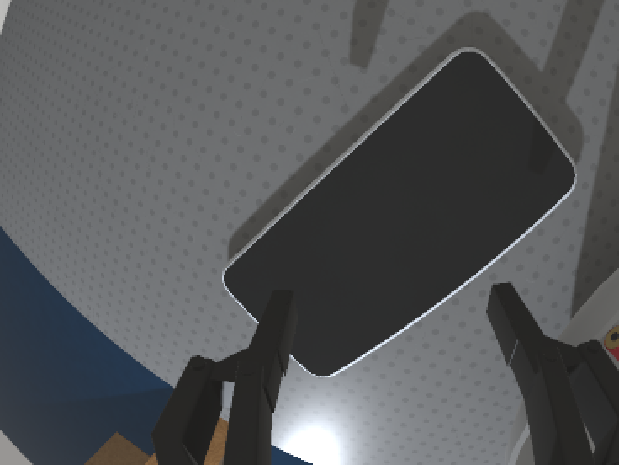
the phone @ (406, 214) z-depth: 146 mm
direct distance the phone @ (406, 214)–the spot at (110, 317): 208 mm
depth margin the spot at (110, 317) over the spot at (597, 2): 127 mm
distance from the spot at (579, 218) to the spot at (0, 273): 2501 mm
